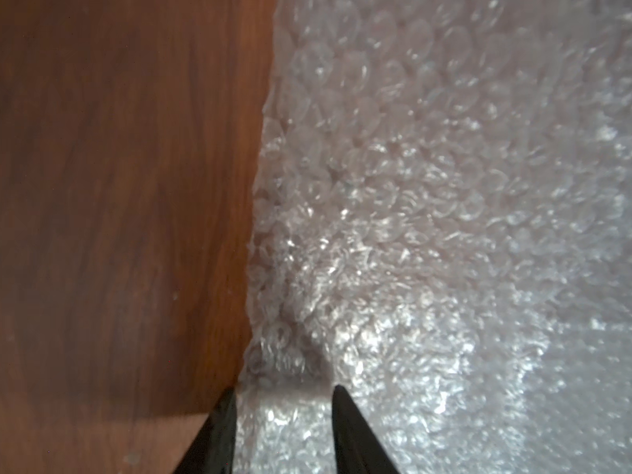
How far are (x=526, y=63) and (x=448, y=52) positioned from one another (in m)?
0.025

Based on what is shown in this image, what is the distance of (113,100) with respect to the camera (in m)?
0.060

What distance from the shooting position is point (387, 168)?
8.5 centimetres

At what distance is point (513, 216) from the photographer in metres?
0.100

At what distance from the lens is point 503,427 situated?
0.131 meters

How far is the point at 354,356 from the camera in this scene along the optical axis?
0.102 metres

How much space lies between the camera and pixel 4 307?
63mm

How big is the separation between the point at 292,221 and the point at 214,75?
0.042m

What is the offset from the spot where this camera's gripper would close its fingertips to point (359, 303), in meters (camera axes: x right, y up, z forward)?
(0.025, 0.030, 0.003)

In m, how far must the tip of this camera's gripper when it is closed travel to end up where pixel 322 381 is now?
0.014

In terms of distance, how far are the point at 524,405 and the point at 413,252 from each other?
0.317 ft

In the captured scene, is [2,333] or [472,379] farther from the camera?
[472,379]

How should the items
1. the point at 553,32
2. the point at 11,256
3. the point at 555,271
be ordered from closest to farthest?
the point at 11,256, the point at 553,32, the point at 555,271

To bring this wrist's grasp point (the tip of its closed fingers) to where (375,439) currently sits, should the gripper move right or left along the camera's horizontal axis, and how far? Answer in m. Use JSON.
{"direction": "right", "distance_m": 0.025}

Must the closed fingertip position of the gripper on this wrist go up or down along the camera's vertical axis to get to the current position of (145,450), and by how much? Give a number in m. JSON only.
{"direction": "down", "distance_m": 0.019}

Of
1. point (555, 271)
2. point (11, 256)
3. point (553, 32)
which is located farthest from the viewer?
point (555, 271)

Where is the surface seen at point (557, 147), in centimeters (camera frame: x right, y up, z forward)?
(7.8, 2.7, 9.6)

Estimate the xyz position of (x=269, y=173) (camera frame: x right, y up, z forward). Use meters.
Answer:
(-0.014, 0.017, 0.075)

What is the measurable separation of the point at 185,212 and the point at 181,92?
0.093ft

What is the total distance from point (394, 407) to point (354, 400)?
1.9 centimetres

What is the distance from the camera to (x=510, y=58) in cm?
8.4

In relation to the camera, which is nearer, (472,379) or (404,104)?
(404,104)

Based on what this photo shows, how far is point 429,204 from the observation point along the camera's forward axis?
0.298ft

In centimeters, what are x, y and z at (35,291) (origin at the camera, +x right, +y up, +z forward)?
(-7.7, -1.4, 6.5)

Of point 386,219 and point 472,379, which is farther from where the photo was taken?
point 472,379

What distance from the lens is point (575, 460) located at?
0.148 meters

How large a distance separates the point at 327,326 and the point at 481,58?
0.090 metres
